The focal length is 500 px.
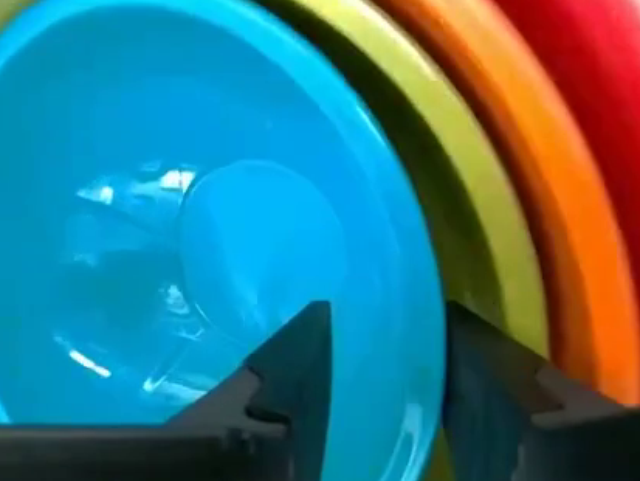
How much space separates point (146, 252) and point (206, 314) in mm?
25

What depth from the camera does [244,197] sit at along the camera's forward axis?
0.14m

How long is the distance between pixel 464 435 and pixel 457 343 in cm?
1.4

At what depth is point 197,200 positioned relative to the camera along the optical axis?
0.14m

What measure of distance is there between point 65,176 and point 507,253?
0.390 ft

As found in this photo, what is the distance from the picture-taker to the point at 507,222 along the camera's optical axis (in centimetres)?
8.7

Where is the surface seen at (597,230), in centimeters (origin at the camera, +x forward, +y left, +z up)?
(8.4, -4.7, 0.2)

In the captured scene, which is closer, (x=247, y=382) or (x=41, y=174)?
(x=247, y=382)

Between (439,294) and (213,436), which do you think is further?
(439,294)

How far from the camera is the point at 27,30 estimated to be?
0.11 meters

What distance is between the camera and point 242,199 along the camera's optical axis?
13.7cm

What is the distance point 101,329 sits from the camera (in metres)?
0.15

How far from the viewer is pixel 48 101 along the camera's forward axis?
126 millimetres

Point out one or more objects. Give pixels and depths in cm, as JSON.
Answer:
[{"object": "orange bowl", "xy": [552, 222], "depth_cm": 8.7}, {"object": "blue bowl", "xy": [134, 222], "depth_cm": 14.6}]

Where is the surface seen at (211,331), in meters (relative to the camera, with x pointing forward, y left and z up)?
(0.148, 0.032, -0.027)

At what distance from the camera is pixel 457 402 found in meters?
0.08

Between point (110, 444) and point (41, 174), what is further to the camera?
point (41, 174)

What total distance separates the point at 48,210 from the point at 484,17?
0.12 m
